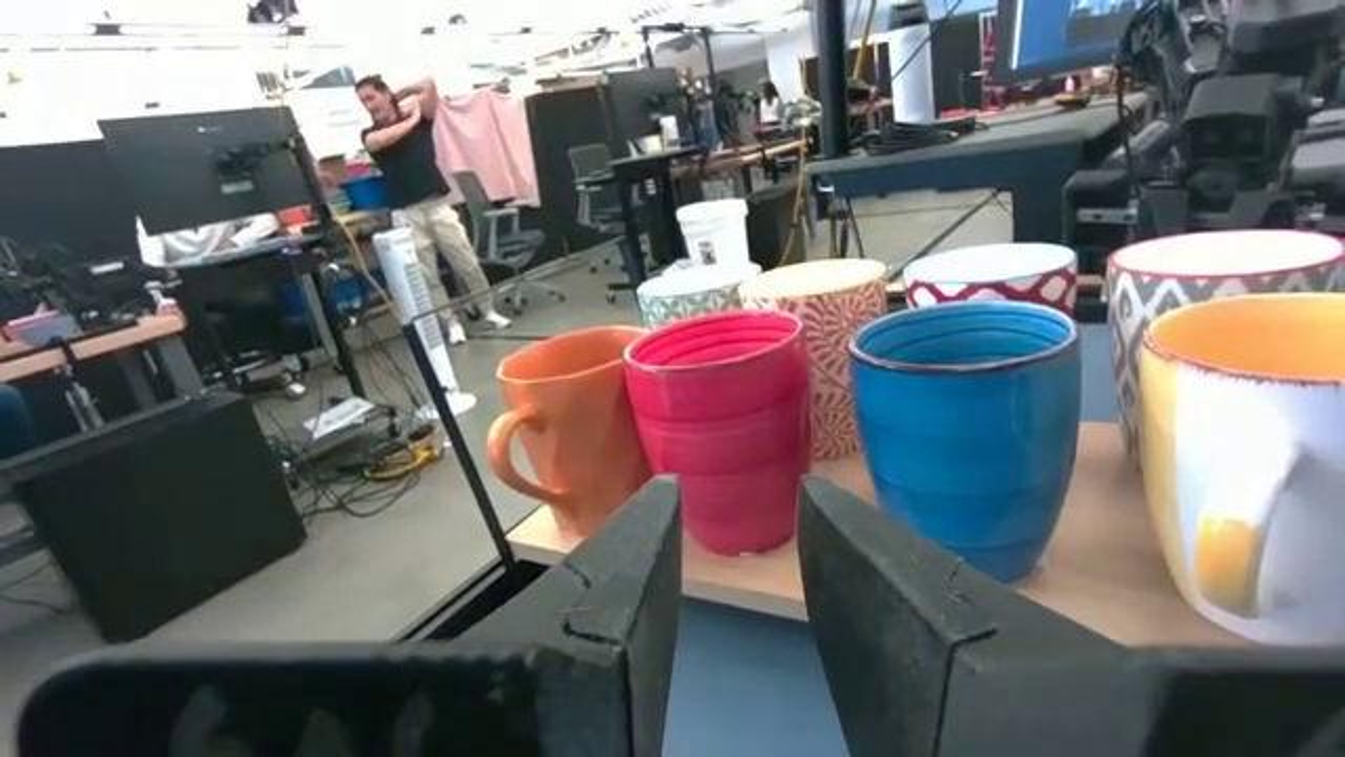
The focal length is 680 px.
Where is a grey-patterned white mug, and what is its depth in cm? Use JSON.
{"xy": [694, 291], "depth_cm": 42.3}
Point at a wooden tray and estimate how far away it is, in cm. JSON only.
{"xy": [1104, 579], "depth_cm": 27.4}
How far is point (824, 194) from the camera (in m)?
1.27
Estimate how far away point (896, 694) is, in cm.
7.0
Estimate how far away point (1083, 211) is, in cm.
52.0
